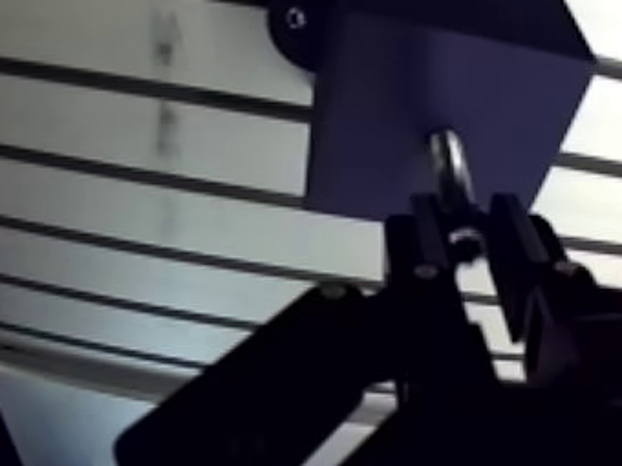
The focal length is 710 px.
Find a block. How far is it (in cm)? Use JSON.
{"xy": [438, 61], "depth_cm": 19.3}
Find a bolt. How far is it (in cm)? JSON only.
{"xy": [450, 161], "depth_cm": 19.5}
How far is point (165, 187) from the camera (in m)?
0.321
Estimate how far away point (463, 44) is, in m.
0.190
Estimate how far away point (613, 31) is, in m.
0.262
